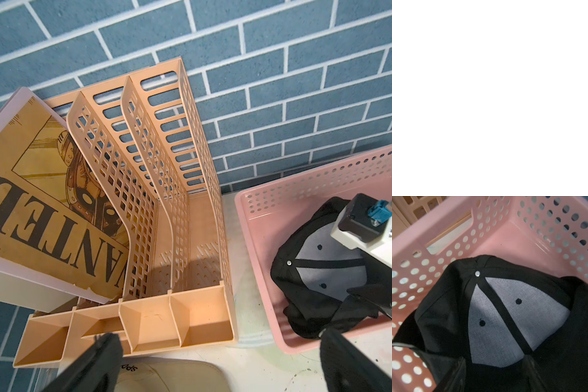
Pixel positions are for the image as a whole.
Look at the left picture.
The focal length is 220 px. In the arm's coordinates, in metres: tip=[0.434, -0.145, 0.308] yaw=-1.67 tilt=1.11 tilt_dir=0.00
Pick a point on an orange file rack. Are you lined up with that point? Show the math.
Orange file rack: pixel (171, 190)
Going straight down, the gripper lands at: (256, 368)
Gap right in the image ≈ -0.131 m
Gap up in the image ≈ 0.258 m
Image right, in the arm's axes = (cos(yaw), sin(yaw)) = (cos(-1.67), sin(-1.67)) = (-0.099, -0.995)
Image up, in the arm's axes = (-sin(yaw), cos(yaw)) = (0.995, -0.099)
Move = gap right * image right + gap up * image up = -0.131 * (-0.099, -0.995) + 0.258 * (0.995, -0.099) = (0.270, 0.105) m
New position = tip + move = (0.434, -0.145) + (0.270, 0.105) = (0.704, -0.040) m
Distance to move = sqrt(0.270^2 + 0.105^2) = 0.290 m
Lined up (within 0.02 m)? 0.290 >= 0.02, so no
